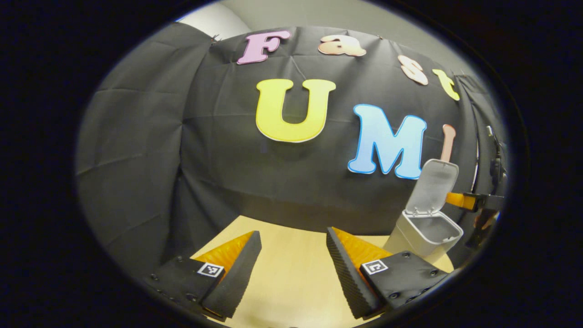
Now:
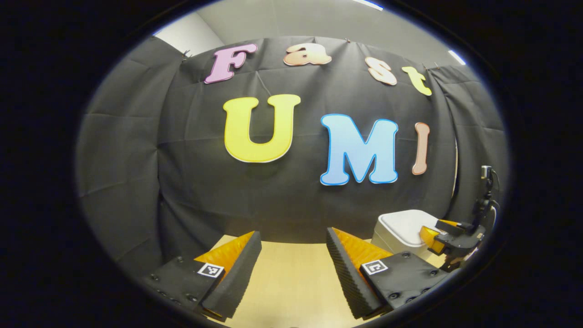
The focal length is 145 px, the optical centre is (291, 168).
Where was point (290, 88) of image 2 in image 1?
[325, 75]
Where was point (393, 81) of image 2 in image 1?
[425, 81]
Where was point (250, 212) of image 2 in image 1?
[271, 193]
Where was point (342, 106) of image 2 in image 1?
[374, 98]
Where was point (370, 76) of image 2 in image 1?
[402, 73]
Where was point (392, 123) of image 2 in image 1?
[421, 121]
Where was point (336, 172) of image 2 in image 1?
[364, 161]
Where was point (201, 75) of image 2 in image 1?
[233, 57]
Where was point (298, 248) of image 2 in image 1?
[313, 235]
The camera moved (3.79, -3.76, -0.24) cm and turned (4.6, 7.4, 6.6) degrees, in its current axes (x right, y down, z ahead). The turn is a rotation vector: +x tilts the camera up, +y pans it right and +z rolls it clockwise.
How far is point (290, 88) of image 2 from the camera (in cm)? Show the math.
Same point in image 1: (325, 75)
Lens distortion: too large to triangulate
Depth ≈ 60.2 cm
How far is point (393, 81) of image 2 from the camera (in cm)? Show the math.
Same point in image 1: (425, 81)
Lens distortion: too large to triangulate
Depth ≈ 53.6 cm
